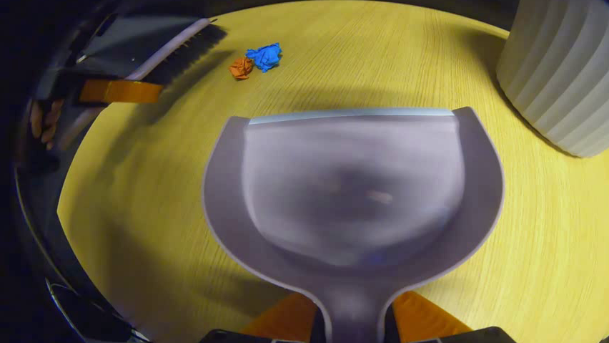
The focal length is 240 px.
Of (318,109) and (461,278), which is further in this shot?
(318,109)

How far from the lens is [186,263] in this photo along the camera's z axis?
0.551 feet

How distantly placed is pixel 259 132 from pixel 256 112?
48mm

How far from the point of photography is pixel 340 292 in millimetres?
105

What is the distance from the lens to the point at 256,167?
178 mm

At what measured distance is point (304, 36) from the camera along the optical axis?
28.3 centimetres

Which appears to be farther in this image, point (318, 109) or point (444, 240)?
point (318, 109)

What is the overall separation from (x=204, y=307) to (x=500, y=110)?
1.146 ft

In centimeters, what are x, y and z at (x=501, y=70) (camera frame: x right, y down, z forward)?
(20.8, -13.7, 16.0)

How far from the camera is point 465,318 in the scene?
0.311 feet

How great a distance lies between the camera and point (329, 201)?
153mm

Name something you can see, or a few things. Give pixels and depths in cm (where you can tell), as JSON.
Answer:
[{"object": "white ribbed garbage bin", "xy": [577, 86]}, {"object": "trash", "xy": [256, 61], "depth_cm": 25.3}, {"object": "lilac dustpan", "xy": [352, 186], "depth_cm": 15.3}]

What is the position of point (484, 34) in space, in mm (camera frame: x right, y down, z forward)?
(286, -285, 233)

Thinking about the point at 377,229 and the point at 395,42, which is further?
the point at 395,42

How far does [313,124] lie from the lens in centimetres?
17.8

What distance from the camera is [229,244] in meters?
0.121

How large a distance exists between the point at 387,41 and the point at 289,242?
0.960ft

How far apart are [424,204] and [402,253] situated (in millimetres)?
40
